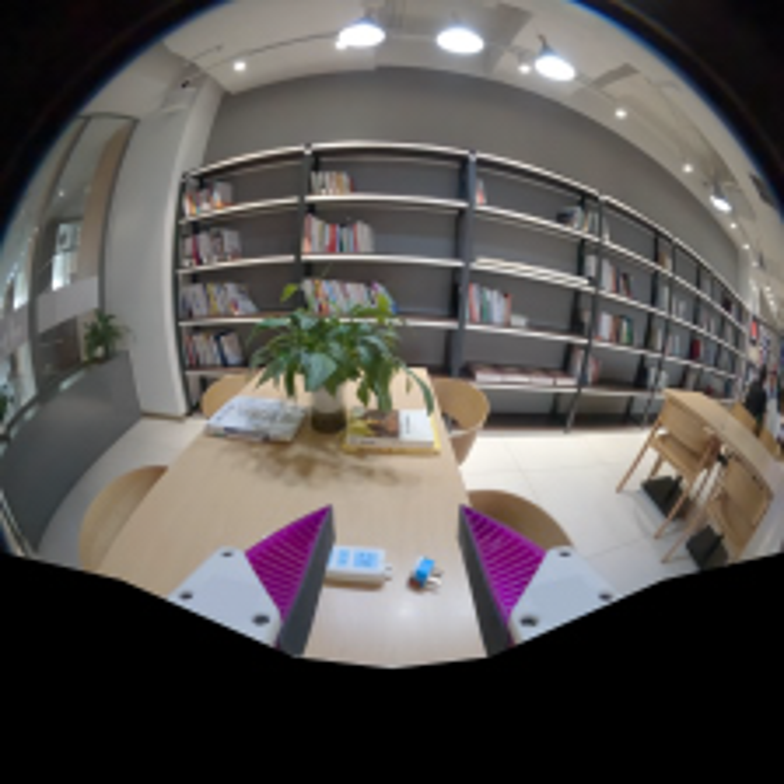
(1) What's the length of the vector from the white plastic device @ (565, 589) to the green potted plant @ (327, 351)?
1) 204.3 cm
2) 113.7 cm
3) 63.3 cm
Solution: 3
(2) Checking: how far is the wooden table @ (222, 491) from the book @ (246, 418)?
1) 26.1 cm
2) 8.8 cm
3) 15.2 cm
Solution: 1
